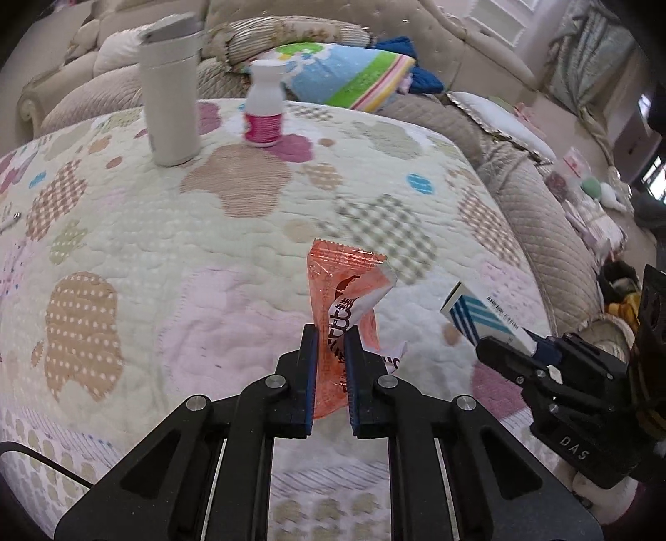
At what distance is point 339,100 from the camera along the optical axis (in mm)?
726

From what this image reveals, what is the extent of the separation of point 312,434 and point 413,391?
0.340 feet

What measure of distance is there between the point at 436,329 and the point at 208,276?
0.191m

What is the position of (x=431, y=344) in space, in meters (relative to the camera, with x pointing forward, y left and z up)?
(0.195, -0.084, -0.060)

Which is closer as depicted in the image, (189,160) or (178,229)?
(178,229)

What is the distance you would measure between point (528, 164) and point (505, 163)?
162 millimetres

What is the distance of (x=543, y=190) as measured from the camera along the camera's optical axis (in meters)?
0.749

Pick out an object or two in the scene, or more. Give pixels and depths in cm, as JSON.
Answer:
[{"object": "tall white tumbler", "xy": [171, 92], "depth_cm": 16.2}, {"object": "patchwork quilt", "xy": [250, 217], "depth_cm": 21.9}, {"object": "orange snack wrapper", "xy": [339, 300], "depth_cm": 11.3}, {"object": "pink label", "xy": [264, 129], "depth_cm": 25.8}, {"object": "carton", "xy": [479, 314], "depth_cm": 14.1}]

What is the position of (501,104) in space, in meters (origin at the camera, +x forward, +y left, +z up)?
(1.109, -1.108, 1.081)

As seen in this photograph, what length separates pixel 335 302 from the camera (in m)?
0.113

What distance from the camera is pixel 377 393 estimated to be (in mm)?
73

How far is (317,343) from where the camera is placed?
0.105 m

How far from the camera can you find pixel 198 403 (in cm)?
6.4

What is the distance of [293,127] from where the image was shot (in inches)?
12.55

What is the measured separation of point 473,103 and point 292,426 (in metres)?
1.638

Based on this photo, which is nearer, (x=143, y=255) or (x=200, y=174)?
(x=143, y=255)

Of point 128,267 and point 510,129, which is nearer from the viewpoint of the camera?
point 128,267

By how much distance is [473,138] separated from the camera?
91.3cm
